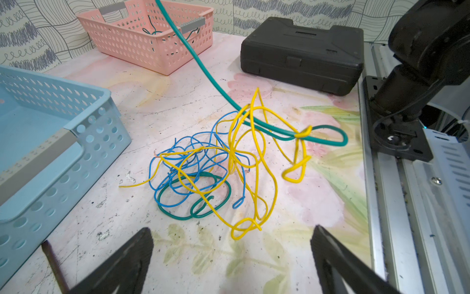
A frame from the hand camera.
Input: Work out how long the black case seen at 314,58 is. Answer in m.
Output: 0.224 meters
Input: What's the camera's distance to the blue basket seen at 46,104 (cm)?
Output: 27.8 centimeters
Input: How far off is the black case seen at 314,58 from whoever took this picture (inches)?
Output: 11.8 inches
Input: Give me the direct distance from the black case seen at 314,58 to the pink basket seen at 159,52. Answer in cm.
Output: 30.4 centimeters
